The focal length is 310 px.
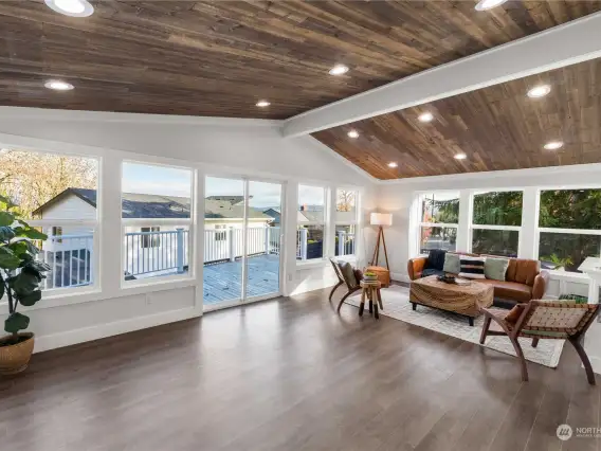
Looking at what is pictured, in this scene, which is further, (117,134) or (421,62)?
(117,134)

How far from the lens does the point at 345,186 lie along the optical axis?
22.7 ft

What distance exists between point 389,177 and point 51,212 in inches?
254

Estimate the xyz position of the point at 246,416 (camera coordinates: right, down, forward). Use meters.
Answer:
(-0.41, 1.45, 2.36)

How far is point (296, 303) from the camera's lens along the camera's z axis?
538 centimetres

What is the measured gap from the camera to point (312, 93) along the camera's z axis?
3.82 metres

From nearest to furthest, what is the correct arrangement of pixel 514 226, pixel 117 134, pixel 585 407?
pixel 585 407, pixel 117 134, pixel 514 226

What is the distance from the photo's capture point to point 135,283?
406 cm

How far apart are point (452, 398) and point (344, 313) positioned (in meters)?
2.28

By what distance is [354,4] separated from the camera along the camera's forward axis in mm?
1950

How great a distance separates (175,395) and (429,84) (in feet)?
12.7

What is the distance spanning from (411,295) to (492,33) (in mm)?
3668

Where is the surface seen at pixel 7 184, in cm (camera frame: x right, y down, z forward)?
(-304, -42, 320)

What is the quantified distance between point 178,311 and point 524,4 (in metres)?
4.81

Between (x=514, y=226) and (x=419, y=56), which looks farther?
(x=514, y=226)

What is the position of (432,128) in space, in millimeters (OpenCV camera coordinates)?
(1953, -1437, 4669)

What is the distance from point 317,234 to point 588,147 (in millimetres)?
4492

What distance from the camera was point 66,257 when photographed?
3.58 metres

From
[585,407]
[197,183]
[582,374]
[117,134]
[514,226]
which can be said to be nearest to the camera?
[585,407]

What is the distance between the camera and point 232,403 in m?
2.51

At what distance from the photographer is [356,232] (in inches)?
292

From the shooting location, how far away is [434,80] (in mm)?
3292

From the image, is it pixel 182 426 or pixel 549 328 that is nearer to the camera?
pixel 182 426
